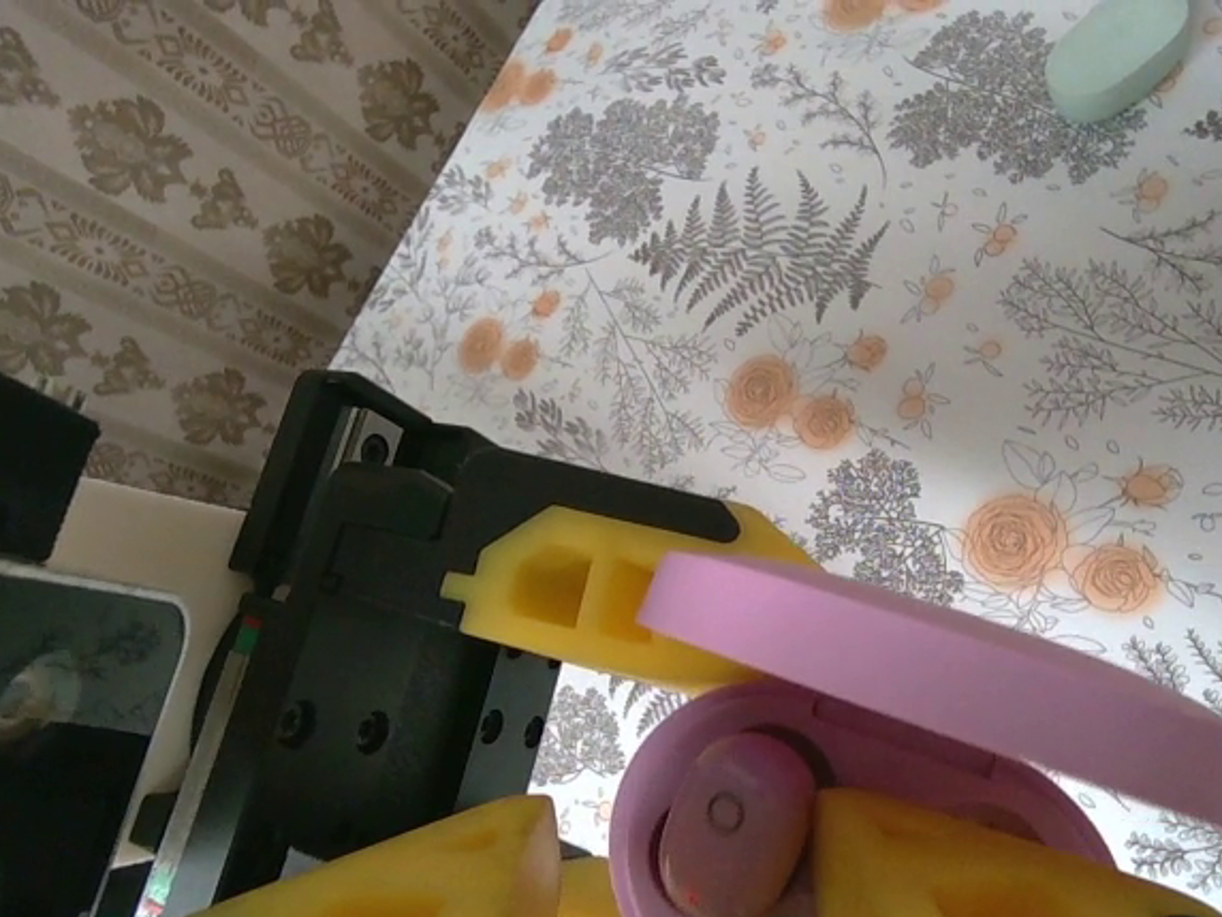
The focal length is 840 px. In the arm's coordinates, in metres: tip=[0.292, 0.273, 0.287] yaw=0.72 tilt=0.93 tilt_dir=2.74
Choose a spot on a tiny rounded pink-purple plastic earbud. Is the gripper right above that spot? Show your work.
Tiny rounded pink-purple plastic earbud: at (733, 843)
Where the gripper would land: (689, 830)
Error right in the image ≈ 0.006 m
Error up in the image ≈ -0.001 m
Image right, in the arm's axes = (cos(yaw), sin(yaw)) = (cos(0.72), sin(0.72)) = (0.752, 0.659)
Image up, in the arm's axes = (-sin(yaw), cos(yaw)) = (-0.659, 0.752)
Move = error right * image right + error up * image up = 0.006 * (0.752, 0.659) + (-0.001) * (-0.659, 0.752) = (0.005, 0.003) m
New position = tip + move = (0.292, 0.273) + (0.005, 0.003) = (0.297, 0.276) m
Length of the move = sqrt(0.005^2 + 0.003^2) = 0.006 m
Lined up (within 0.02 m)? 0.006 < 0.02, so yes
